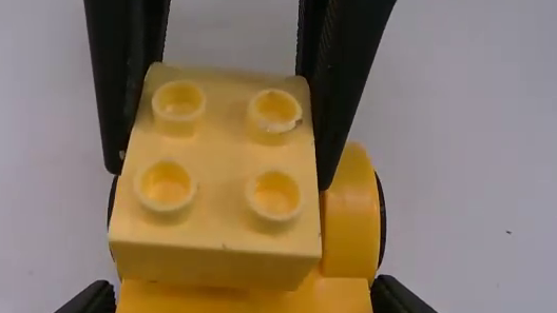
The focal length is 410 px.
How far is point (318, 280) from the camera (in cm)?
8.2
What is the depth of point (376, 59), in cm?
16.3
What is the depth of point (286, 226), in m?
0.064
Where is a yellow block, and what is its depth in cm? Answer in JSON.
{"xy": [217, 207], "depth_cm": 6.6}
